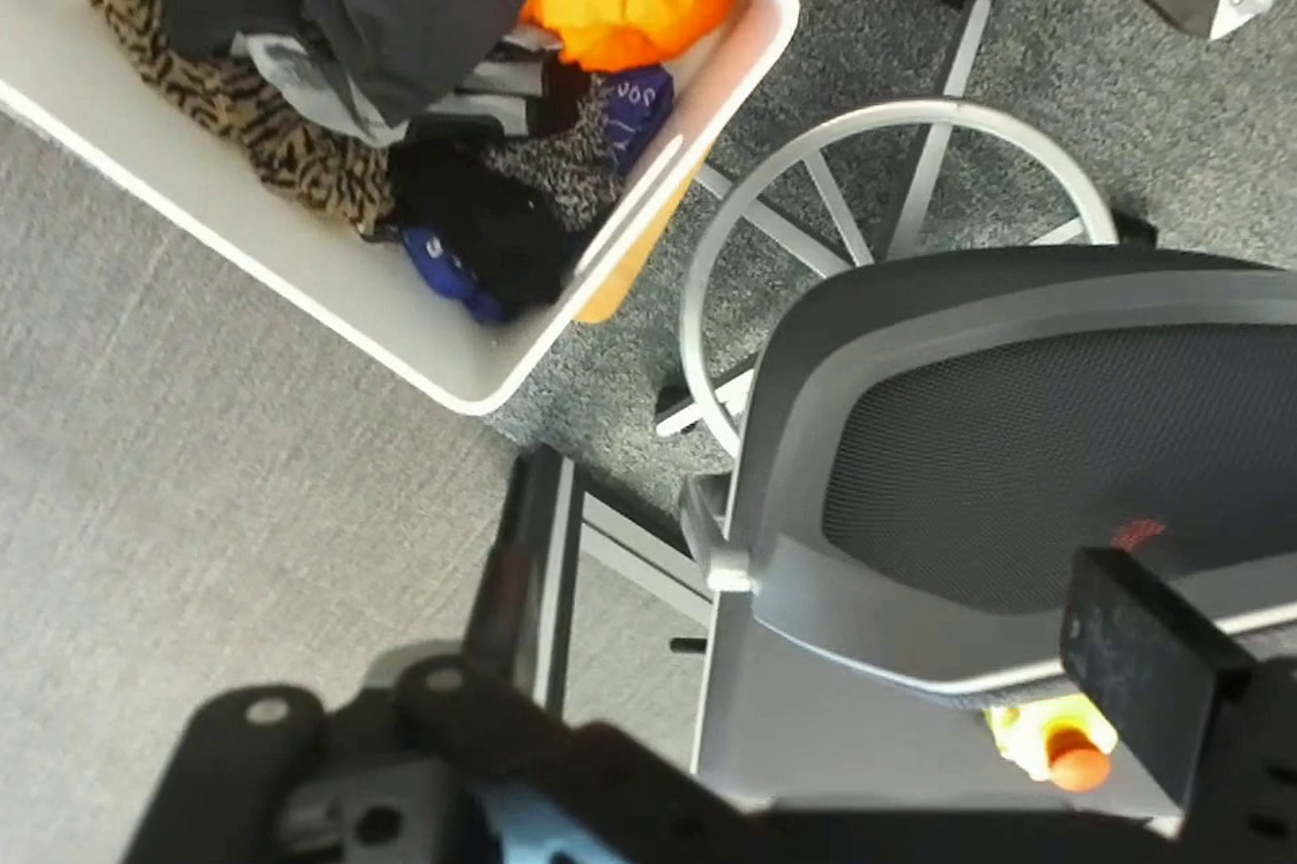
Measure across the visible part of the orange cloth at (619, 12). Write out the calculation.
Real span ≈ 12.3 cm
Opposite edges: (521, 12), (728, 12)
Span in the image = 728 - 521 = 207 px
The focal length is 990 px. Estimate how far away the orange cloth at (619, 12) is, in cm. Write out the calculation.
Distance from the camera = focal length × real span / span in the image = 990 × 12.3 / 207 = 58.8 cm
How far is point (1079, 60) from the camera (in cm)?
126.7
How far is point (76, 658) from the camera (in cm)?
177.1
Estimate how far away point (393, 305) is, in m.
0.62
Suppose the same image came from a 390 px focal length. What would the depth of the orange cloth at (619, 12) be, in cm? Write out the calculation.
Distance from the camera = focal length × real span / span in the image = 390 × 12.3 / 207 = 23.2 cm
